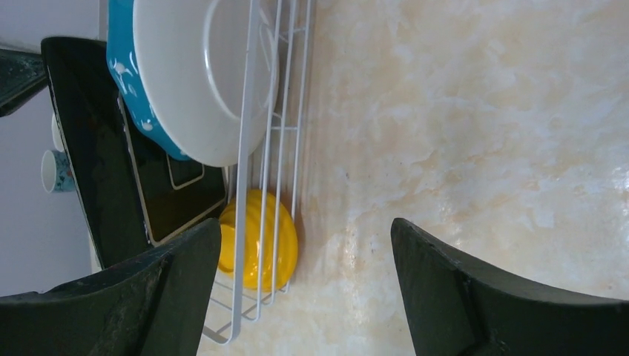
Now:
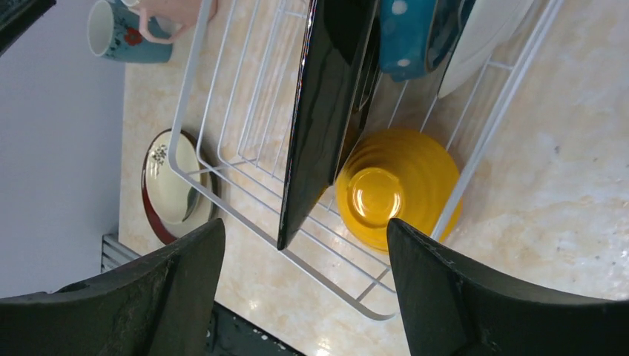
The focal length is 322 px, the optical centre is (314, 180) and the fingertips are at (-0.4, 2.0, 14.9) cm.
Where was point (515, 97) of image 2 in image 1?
[311, 145]
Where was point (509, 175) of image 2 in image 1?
[328, 203]
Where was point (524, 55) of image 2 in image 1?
[302, 117]
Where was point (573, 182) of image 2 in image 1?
[363, 196]
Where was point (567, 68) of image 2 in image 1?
[334, 118]
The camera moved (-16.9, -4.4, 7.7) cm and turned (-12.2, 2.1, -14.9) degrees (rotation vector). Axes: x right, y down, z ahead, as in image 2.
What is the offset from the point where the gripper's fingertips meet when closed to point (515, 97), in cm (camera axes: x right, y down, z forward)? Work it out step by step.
In image 1: (311, 145)
Lens distortion: small
With the camera's turn undone = (311, 145) rotated by (12.2, -2.1, 14.9) degrees = (318, 72)
Shift in x = 318 − 515 = -197 px
Pixels from centre = 318 − 314 = 4 px
Depth = (focal length × move right − pixels from centre × move ahead) / shift = (322 × (-16.9) − 4 × 7.7) / (-197) = (-5441.8 − 30.8) / (-197) = -5472.6 / (-197) = 27.8 cm
Right of the camera ≈ 17.5 cm
Down from the camera ≈ -7.2 cm
Offset = (right, down, depth) − fingertips = (17.5, -7.2, 27.8) − (-0.4, 2.0, 14.9) = (17.9, -9.2, 12.9) cm
Between the fingers? no
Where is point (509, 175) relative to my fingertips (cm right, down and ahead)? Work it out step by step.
In image 1: (328, 203)
Lens distortion: small
With the camera's turn undone = (328, 203) rotated by (12.2, -2.1, 14.9) degrees = (319, 136)
Shift in x = 319 − 509 = -190 px
Pixels from centre = 319 − 314 = 5 px
Depth = (focal length × move right − pixels from centre × move ahead) / shift = (322 × (-16.9) − 5 × 7.7) / (-190) = (-5441.8 − 38.5) / (-190) = -5480.3 / (-190) = 28.8 cm
Right of the camera ≈ 17.6 cm
Down from the camera ≈ -0.4 cm
Offset = (right, down, depth) − fingertips = (17.6, -0.4, 28.8) − (-0.4, 2.0, 14.9) = (18.0, -2.4, 13.9) cm
Between the fingers? no
